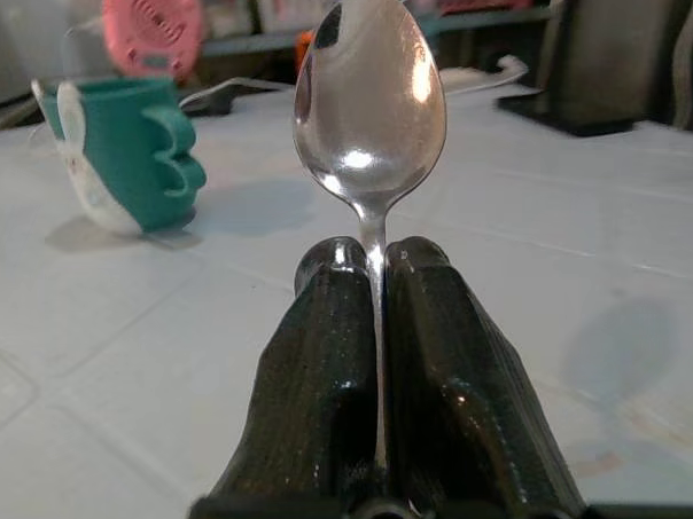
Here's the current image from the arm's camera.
Input: hey which is further back, the spot at (x=316, y=124) or the spot at (x=609, y=170)
[a] the spot at (x=609, y=170) [b] the spot at (x=316, y=124)
Output: a
Input: At what distance from the camera does the spot at (x=122, y=177) appear?
[a] 27.7 centimetres [b] 238.0 centimetres [c] 116.1 centimetres [d] 56.7 centimetres
Output: a
Input: Find the distance between the spot at (x=529, y=411) and the camera.
[a] 3.4 centimetres [b] 6.1 centimetres
Output: b
Input: please estimate depth for the spot at (x=21, y=244)
[a] 16.0 centimetres [b] 31.8 centimetres [c] 8.0 centimetres [d] 4.0 centimetres
Output: b
Input: How far off is the spot at (x=602, y=219) from whoever took this picture?
[a] 29.5 centimetres [b] 52.2 centimetres
Output: a
Input: Estimate the distance from the camera to the spot at (x=381, y=102).
[a] 11.6 centimetres [b] 4.5 centimetres [c] 7.2 centimetres
Output: a
